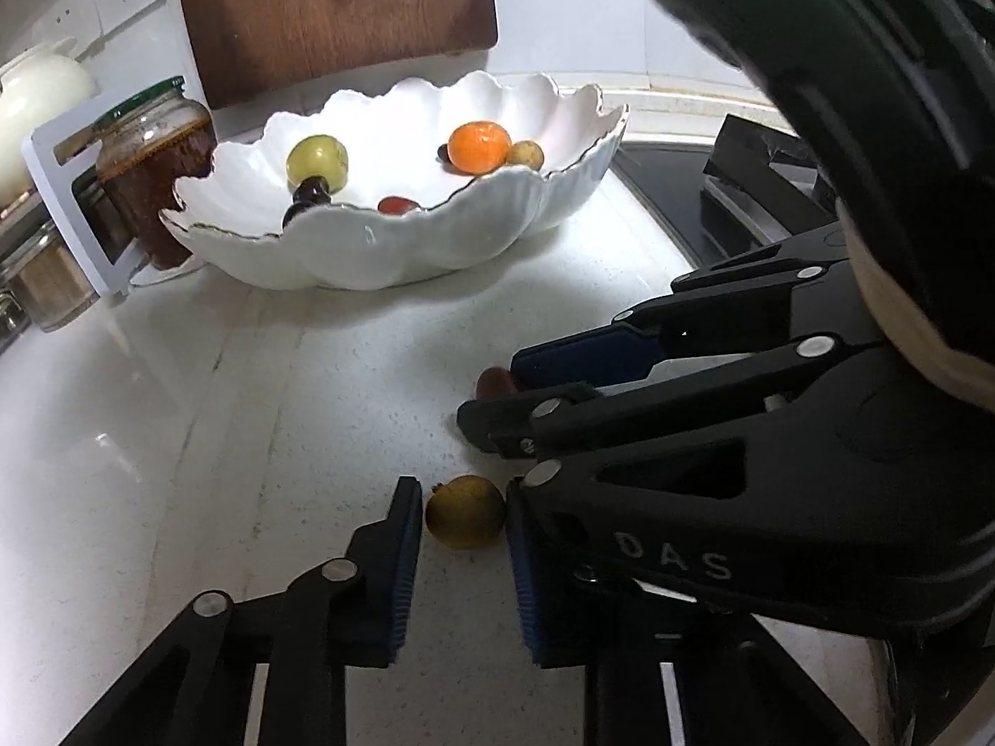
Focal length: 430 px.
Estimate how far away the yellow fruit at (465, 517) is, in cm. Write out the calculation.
Actual size ≈ 2.1 cm
Edges: (465, 475), (465, 549)
Apparent size = 549 - 475 = 74 px
Depth = focal length × actual size / apparent size = 430 × 2.1 / 74 = 12.2 cm
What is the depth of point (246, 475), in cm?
15.3
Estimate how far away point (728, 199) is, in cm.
22.8
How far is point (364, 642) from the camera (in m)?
0.065
